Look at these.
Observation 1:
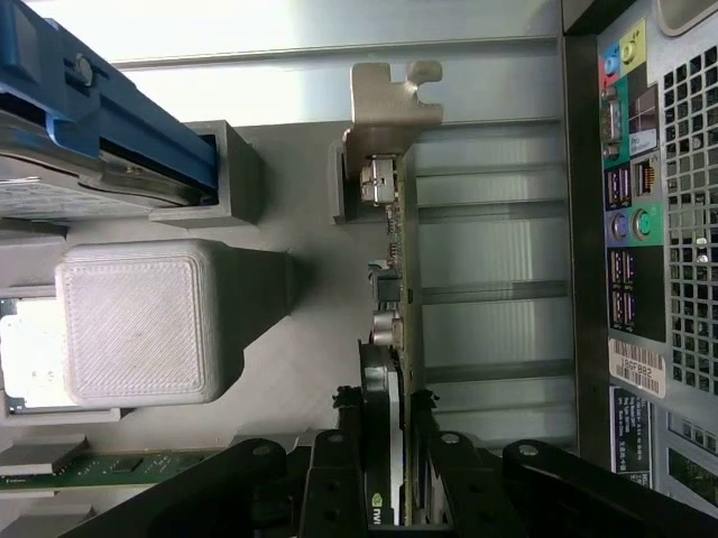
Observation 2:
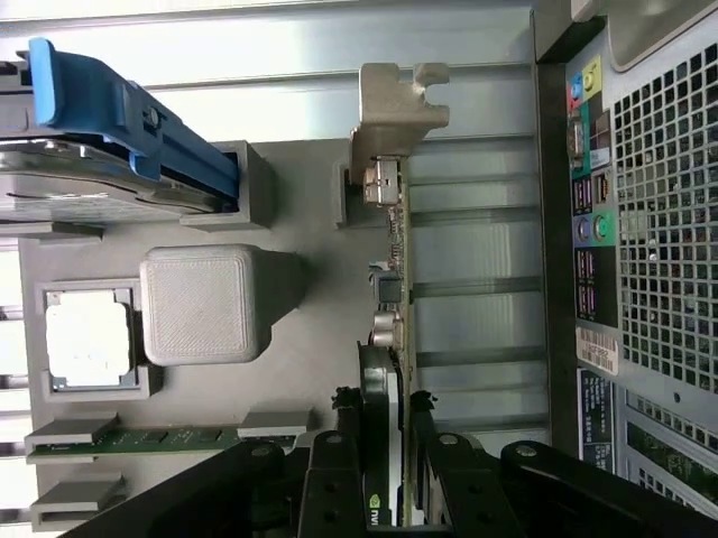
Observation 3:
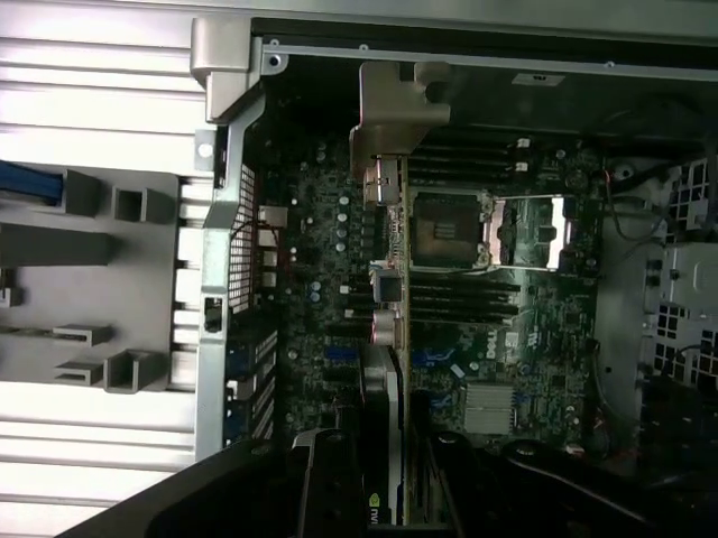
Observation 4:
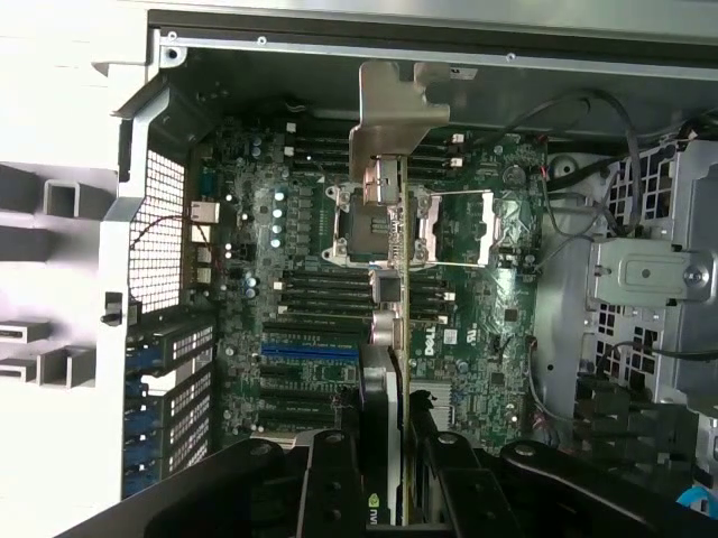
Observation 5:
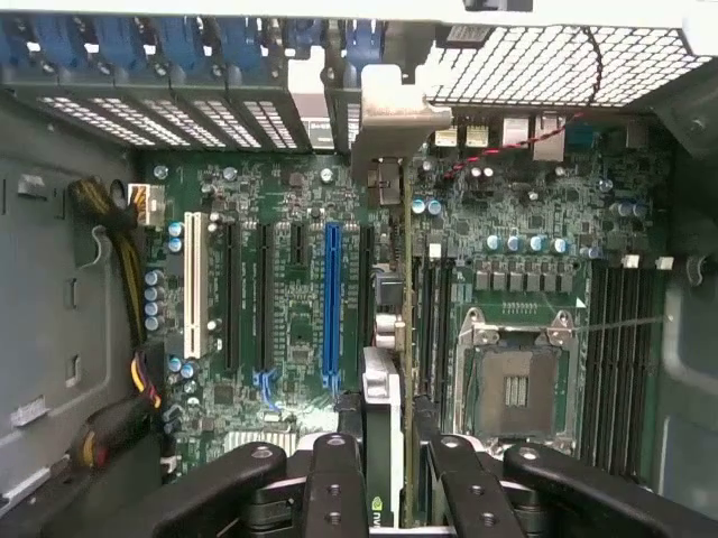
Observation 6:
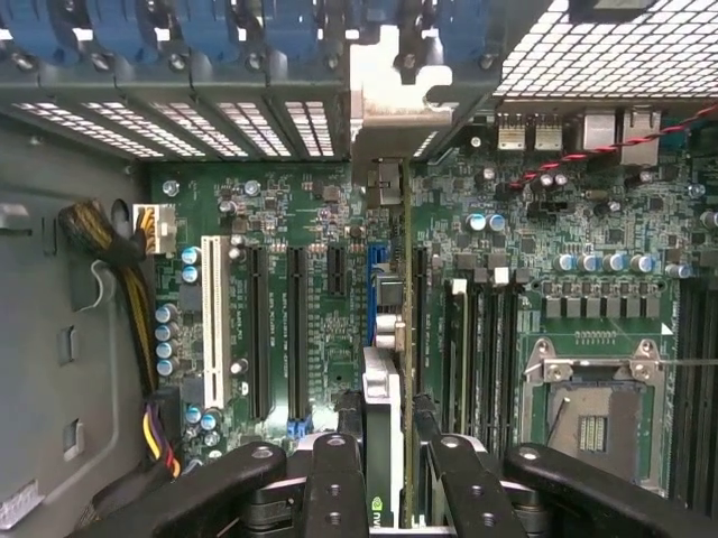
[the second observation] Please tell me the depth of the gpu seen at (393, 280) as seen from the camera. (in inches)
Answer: 6.0
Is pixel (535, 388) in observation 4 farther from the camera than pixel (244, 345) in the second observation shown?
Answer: Yes.
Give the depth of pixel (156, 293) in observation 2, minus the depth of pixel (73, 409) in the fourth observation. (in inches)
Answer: -12.4
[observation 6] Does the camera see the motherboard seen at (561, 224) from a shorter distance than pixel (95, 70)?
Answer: No.
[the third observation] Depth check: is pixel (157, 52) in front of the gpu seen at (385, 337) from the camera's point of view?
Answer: No.
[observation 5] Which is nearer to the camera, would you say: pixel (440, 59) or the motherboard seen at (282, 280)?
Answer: pixel (440, 59)
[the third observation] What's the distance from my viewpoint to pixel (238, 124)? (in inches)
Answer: 10.3
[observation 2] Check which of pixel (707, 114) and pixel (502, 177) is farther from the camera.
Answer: pixel (502, 177)
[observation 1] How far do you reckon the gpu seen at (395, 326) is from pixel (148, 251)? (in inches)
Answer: 3.7
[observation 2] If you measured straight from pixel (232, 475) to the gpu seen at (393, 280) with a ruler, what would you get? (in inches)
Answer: 3.3
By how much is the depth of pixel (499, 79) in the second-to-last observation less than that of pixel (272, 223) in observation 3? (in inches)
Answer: 6.7
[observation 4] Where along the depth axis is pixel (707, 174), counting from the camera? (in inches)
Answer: 12.6
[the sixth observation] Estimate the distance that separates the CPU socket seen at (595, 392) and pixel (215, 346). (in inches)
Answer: 7.8
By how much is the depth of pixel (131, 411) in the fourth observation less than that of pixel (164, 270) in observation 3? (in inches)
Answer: 5.1
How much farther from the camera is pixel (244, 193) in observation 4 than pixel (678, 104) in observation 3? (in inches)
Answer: 4.0
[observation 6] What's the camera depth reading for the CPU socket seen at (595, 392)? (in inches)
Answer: 9.1
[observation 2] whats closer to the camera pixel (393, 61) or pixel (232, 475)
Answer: pixel (232, 475)
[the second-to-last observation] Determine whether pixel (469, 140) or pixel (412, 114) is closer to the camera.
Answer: pixel (412, 114)
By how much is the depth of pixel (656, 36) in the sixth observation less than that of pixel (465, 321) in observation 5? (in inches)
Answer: 5.5
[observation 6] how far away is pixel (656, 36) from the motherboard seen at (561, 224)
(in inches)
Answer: 4.2
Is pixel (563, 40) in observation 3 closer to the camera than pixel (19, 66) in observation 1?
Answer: No.
